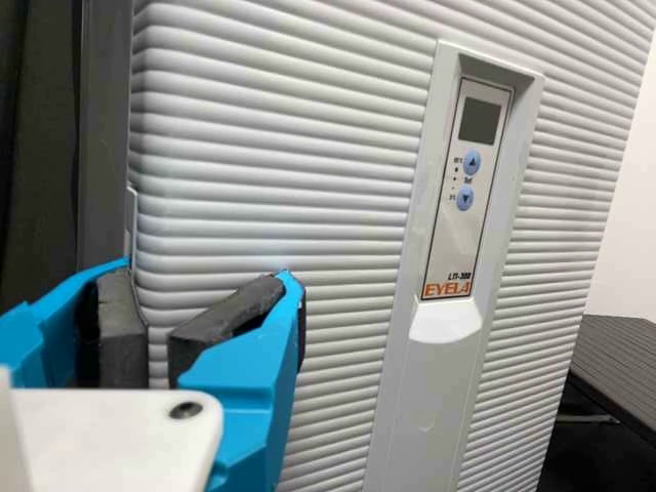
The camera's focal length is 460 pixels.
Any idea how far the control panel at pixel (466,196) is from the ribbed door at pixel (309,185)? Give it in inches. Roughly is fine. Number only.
4

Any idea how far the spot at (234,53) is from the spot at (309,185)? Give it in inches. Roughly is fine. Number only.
2

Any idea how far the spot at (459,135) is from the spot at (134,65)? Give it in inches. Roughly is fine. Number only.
6

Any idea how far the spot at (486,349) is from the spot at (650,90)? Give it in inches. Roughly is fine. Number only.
21

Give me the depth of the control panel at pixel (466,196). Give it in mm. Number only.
243

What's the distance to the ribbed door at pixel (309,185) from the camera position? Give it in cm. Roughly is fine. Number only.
19

